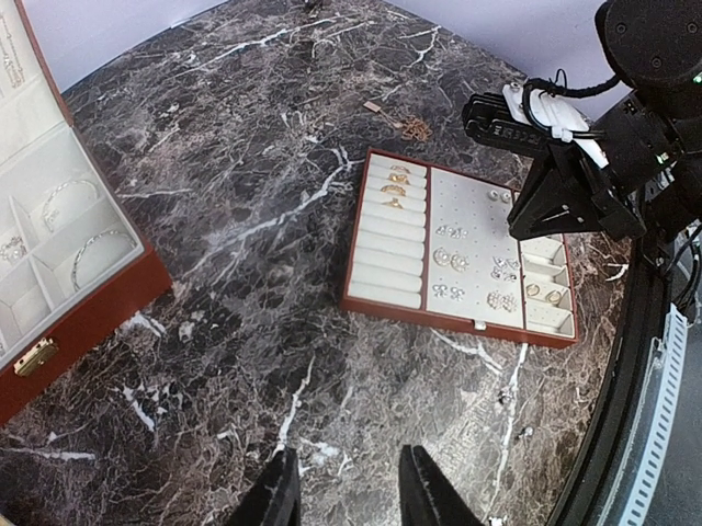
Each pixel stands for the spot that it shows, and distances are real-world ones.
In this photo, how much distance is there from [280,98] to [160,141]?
14.2 centimetres

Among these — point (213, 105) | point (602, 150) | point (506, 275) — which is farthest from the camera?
point (213, 105)

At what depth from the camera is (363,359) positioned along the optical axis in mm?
276

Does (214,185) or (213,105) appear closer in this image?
(214,185)

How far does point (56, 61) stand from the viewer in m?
0.35

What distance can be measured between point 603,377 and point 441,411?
0.18 m

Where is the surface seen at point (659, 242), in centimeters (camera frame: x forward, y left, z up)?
(37.8, -42.5, 2.9)

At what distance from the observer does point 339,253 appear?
1.028 ft

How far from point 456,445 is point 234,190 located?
285 millimetres

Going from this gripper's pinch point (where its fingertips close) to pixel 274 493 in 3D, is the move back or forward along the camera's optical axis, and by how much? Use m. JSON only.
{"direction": "back", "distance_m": 0.023}

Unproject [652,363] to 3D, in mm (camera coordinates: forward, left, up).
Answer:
(304, -339, -108)

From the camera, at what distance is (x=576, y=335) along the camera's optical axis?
284mm

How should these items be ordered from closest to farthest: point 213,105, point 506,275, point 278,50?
point 506,275
point 213,105
point 278,50

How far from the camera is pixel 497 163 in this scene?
1.301ft

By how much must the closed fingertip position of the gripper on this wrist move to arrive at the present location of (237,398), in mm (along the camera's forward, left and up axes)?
(157, 76, -41)

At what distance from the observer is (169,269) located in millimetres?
285

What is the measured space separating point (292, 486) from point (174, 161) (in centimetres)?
32.9

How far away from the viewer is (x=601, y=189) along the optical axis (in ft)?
0.62

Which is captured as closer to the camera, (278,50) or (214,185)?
(214,185)

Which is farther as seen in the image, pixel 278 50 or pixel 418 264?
pixel 278 50

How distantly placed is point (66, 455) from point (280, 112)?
38.2 cm

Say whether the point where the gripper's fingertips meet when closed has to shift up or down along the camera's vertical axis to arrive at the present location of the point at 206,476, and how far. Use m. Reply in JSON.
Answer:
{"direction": "down", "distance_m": 0.092}

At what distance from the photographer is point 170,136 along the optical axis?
348 millimetres

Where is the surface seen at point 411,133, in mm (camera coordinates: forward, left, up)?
(395, -77, 145)

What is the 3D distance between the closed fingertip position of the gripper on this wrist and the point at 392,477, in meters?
0.18

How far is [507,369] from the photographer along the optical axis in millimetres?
286

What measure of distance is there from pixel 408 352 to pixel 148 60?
476mm
